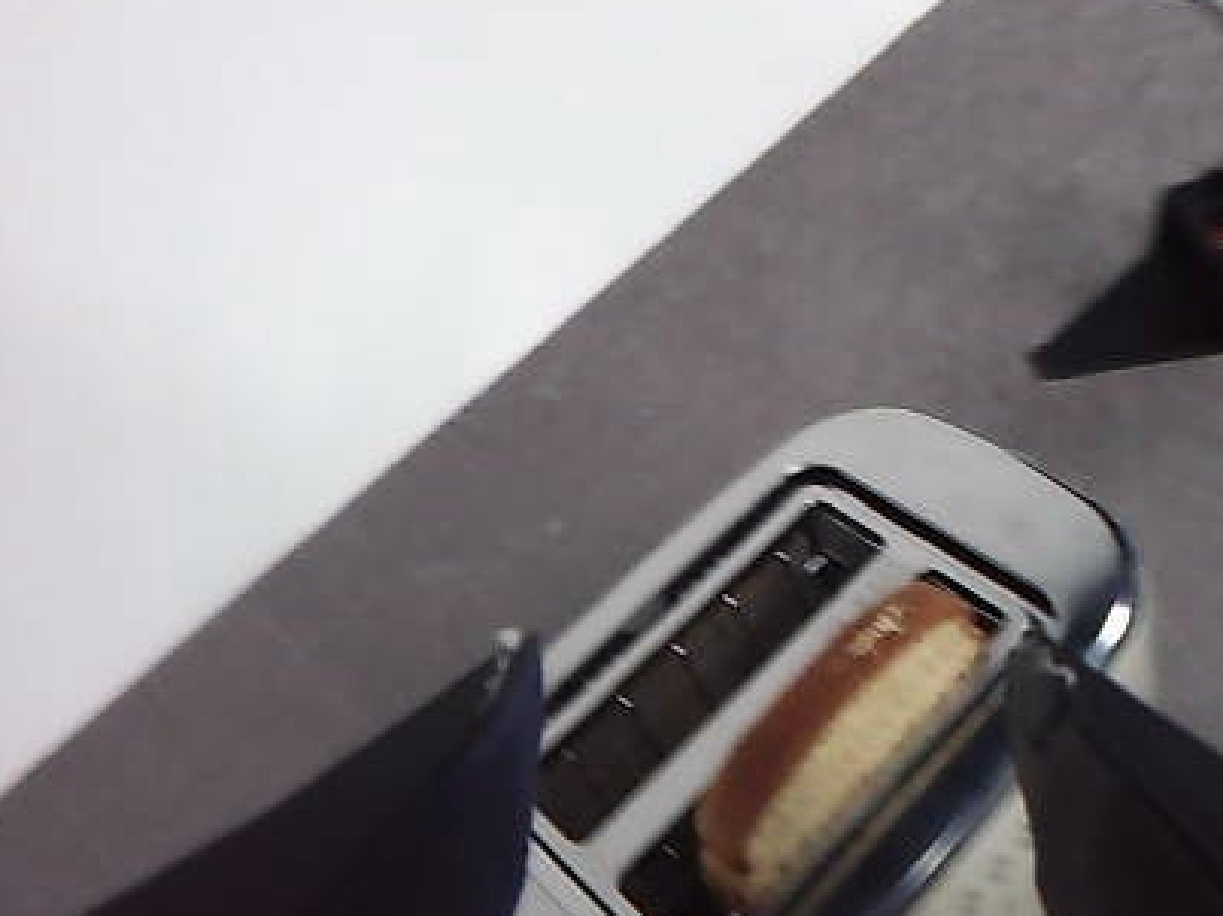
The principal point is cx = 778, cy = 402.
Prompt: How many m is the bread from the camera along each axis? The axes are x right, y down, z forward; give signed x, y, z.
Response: (0.036, 0.079, 0.413)

